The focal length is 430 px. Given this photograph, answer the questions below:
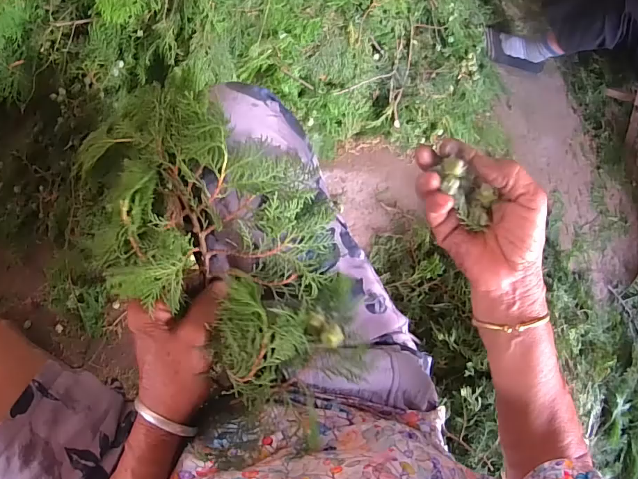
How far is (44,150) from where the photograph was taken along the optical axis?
2.156 ft

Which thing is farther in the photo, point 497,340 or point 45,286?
point 45,286

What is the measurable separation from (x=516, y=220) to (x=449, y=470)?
181 mm

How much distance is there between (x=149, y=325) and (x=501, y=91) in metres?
0.977

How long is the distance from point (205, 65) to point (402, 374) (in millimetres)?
538

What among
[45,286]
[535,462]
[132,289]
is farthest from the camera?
[45,286]

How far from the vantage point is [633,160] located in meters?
1.055

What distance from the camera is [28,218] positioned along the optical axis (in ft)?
2.112

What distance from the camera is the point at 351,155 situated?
0.822 m

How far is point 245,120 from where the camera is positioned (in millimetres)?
326

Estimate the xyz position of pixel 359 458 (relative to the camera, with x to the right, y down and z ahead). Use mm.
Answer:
(30, 144, 258)

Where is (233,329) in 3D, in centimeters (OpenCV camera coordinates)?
(-5.9, 6.3, 29.4)

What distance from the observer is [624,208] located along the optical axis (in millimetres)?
1022

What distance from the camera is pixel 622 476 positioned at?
2.458 feet

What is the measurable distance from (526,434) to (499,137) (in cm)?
75.9

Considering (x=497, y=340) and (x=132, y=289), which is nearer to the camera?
(x=132, y=289)

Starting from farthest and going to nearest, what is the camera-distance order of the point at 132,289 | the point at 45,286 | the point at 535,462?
the point at 45,286
the point at 535,462
the point at 132,289

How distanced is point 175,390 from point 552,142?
1.053 m

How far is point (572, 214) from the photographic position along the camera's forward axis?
0.953 meters

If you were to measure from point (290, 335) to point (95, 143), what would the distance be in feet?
0.928

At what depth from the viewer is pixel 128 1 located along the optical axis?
56.3 centimetres

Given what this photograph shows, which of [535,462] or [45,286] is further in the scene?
[45,286]

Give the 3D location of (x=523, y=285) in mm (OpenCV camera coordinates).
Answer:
(154, 33, 294)
